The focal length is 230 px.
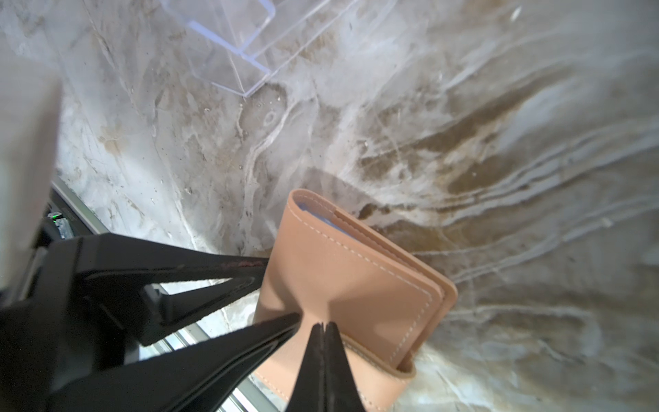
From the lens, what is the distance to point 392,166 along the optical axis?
9.3cm

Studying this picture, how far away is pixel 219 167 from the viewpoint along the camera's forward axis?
14.5cm

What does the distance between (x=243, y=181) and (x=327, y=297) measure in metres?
0.08

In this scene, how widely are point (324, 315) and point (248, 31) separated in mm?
132

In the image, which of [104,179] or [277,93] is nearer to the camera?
[277,93]

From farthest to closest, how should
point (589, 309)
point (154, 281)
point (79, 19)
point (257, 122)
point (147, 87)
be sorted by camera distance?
point (79, 19) > point (147, 87) > point (257, 122) > point (154, 281) > point (589, 309)

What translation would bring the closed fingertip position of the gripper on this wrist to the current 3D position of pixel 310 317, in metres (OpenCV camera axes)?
(-0.006, -0.002, 0.012)

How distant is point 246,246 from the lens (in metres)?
0.15

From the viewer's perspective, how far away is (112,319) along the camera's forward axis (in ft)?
0.33

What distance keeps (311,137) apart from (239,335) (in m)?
0.08

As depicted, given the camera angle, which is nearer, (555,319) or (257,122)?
(555,319)

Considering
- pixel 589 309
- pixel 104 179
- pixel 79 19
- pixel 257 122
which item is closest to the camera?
pixel 589 309

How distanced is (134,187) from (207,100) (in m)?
0.13

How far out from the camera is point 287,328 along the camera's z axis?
10.5cm

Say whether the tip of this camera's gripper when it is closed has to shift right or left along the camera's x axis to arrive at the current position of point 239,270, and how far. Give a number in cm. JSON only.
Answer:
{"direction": "left", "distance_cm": 4.3}

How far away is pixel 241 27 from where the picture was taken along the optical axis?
0.12 meters

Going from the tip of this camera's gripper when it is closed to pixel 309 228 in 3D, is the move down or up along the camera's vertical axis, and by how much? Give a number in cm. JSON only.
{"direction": "up", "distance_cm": 4.1}

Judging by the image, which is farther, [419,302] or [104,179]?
[104,179]

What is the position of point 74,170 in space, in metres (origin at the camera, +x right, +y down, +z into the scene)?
(-0.303, -0.038, 0.277)

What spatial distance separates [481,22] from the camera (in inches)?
2.80

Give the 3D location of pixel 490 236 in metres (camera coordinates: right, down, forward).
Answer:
(0.058, 0.011, 0.081)

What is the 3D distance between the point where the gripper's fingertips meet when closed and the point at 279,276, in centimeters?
3.2

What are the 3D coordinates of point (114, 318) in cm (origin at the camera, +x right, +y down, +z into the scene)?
(-9.2, 4.6, 10.0)

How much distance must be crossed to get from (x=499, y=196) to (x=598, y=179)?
0.02 meters

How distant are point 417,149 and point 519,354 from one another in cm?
7.9

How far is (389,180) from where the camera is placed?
0.311 feet

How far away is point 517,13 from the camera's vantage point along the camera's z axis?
6.7 centimetres
